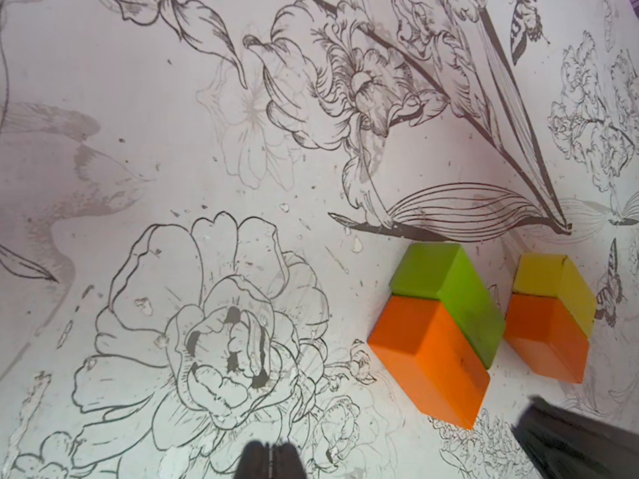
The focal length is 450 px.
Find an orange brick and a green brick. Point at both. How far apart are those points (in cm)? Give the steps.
Orange brick: pixel (416, 341), depth ≈ 20.4 cm
Green brick: pixel (434, 274), depth ≈ 21.9 cm
Offset in the image plane ≈ 3.0 cm
Depth offset = 21.9 - 20.4 = 1.5 cm
Straight-line distance = √(offset in the image plane² + depth offset²) = √(3.0² + 1.5²) = 3.4 cm
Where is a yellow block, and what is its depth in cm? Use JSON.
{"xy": [549, 277], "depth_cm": 29.4}
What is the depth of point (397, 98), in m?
0.24
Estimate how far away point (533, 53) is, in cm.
34.2
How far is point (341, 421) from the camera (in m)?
0.21
